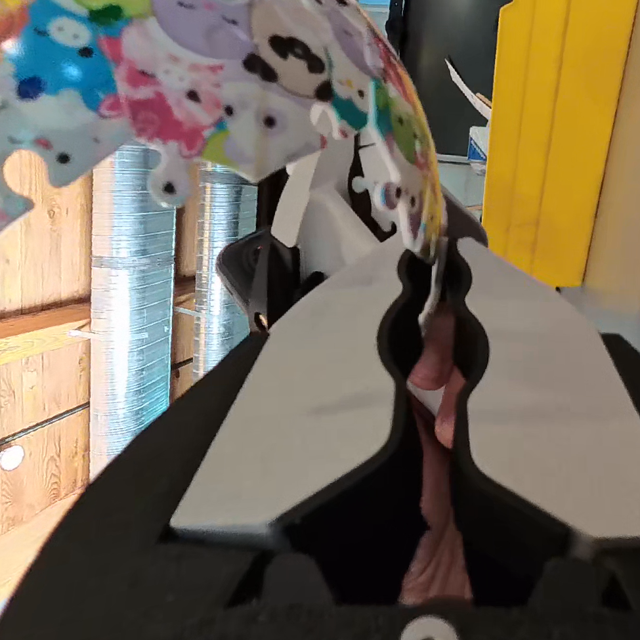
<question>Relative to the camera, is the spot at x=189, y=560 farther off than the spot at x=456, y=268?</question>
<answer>no</answer>
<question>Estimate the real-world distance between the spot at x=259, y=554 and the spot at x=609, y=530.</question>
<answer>about 4.1 cm</answer>
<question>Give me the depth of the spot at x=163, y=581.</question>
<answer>about 6.5 cm</answer>
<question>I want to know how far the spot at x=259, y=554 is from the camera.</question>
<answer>about 6.6 cm</answer>
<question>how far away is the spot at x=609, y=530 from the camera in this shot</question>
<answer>about 5.9 cm</answer>
